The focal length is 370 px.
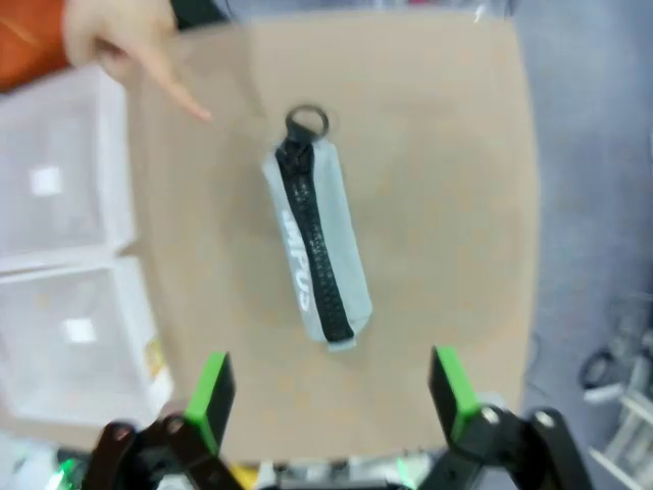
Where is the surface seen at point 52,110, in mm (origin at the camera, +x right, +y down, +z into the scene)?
(-364, -185, 361)

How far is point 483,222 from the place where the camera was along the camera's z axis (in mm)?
416

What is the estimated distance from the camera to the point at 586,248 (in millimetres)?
1347

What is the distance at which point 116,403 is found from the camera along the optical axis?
41.6 cm

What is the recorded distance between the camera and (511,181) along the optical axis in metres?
0.41

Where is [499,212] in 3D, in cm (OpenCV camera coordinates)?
(20.3, -4.8, 41.5)

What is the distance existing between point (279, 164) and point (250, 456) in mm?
418

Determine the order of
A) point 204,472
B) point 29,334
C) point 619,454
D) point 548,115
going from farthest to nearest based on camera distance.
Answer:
point 619,454 > point 548,115 > point 29,334 > point 204,472

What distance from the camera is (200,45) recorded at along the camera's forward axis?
1.189ft

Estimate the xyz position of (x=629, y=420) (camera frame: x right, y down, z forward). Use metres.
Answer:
(1.707, 0.961, 1.463)

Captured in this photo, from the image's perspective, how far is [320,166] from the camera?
32.3 centimetres

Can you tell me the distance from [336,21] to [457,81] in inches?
6.09

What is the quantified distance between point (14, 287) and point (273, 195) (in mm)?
442

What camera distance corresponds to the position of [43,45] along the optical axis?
317 millimetres

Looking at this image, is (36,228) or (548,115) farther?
(548,115)

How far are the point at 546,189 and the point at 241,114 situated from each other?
52.06 inches

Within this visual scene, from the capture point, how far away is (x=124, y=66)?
0.36 metres

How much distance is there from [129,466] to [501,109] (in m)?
0.46

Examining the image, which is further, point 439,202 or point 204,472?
point 439,202

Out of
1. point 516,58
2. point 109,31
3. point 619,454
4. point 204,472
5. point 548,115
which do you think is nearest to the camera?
point 204,472

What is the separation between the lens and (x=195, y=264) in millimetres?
415

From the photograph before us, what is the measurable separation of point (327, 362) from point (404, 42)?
0.40 meters
